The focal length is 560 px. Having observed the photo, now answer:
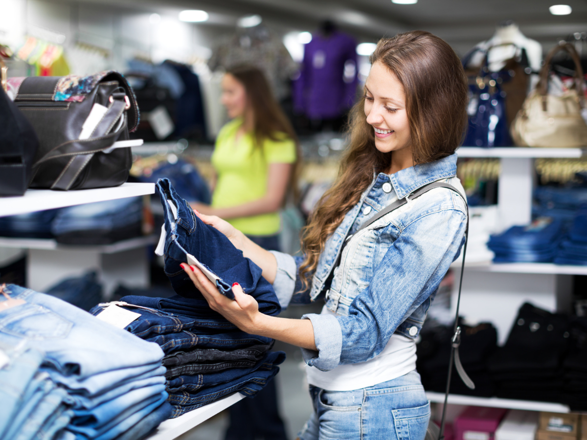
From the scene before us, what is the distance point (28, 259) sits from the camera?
3414 millimetres

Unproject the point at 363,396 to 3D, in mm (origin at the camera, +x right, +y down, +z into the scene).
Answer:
(172, 436, 1374)

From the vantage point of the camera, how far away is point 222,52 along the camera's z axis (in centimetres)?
543

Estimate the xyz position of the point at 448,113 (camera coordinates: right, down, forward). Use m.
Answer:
(0.37, -0.25, 1.32)

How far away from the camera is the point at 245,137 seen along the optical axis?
9.84 feet

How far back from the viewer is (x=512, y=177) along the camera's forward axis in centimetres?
260

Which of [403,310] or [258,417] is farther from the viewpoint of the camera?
[258,417]

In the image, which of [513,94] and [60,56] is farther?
[60,56]

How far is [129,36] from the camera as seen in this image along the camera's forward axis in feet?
17.0

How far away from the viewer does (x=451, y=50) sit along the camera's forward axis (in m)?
1.33

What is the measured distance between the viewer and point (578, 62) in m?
2.26

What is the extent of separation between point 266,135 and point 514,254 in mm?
1370

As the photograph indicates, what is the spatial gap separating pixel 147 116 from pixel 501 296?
9.15 ft

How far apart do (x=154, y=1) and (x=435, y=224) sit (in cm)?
466

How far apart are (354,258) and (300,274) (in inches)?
10.3

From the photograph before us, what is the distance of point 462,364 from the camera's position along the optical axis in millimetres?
2213

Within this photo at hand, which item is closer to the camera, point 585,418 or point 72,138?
point 72,138

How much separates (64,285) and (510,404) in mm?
2298

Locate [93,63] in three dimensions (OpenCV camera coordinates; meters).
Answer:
(-1.64, -1.28, 4.56)

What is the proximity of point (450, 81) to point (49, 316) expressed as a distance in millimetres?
1015

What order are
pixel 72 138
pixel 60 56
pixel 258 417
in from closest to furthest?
pixel 72 138 < pixel 258 417 < pixel 60 56

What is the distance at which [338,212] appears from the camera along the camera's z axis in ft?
5.10

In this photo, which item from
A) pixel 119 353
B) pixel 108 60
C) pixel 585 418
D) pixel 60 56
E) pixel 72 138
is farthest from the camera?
pixel 108 60
